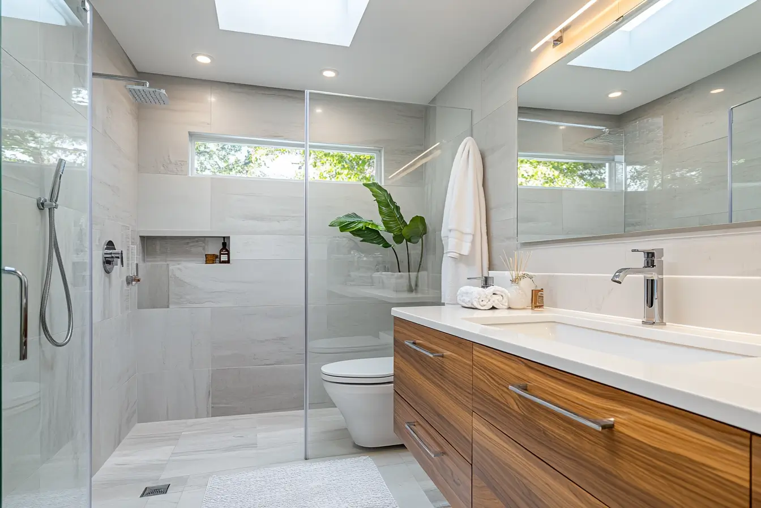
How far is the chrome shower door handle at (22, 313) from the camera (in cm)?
115.5
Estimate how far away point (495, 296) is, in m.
1.952
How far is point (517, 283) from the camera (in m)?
1.978
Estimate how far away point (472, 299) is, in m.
1.946
